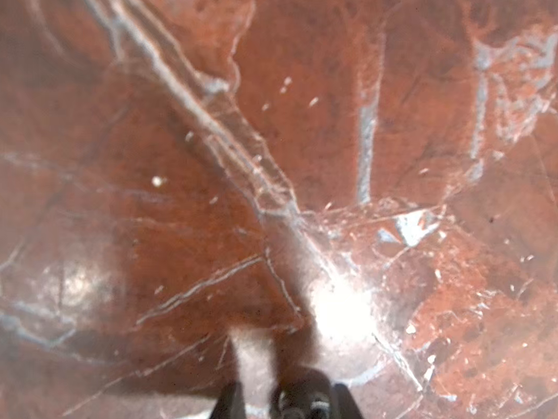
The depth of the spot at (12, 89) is 6.6 cm.
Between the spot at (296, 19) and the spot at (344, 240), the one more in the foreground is the spot at (296, 19).
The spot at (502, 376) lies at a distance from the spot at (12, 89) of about 16.1 cm.
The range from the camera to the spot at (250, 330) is 9.5 cm.
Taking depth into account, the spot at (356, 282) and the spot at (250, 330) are 3.1 cm apart.
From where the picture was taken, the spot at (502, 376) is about 12.5 cm away.
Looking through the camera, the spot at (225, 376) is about 9.9 cm away.
